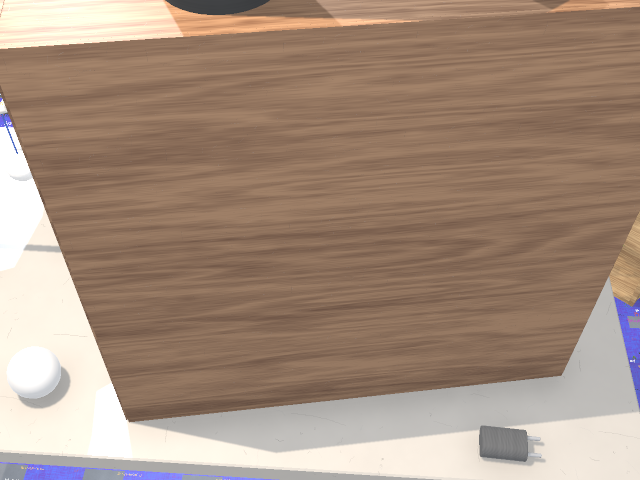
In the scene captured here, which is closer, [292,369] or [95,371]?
[292,369]

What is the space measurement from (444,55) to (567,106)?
0.374ft

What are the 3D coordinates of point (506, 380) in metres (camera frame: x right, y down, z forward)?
(0.213, 0.160, 0.884)

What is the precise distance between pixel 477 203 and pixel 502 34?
166 millimetres

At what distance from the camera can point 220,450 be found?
82.9 cm

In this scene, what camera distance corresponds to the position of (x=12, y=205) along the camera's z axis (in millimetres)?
1059

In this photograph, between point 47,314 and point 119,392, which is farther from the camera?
point 47,314

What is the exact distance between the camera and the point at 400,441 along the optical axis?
2.747 ft

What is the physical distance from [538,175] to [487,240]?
0.082 metres

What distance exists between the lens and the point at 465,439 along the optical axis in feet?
2.753

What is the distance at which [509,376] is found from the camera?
2.879ft

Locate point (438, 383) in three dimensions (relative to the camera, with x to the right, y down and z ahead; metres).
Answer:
(0.133, 0.161, 0.869)

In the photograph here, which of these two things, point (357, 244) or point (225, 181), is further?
point (357, 244)

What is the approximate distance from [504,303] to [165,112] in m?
0.399

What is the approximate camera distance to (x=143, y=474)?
1669mm

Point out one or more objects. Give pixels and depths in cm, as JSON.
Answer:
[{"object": "plug", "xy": [505, 443], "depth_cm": 81.4}]

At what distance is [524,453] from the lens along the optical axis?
2.655 ft

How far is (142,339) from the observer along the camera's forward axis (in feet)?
2.406
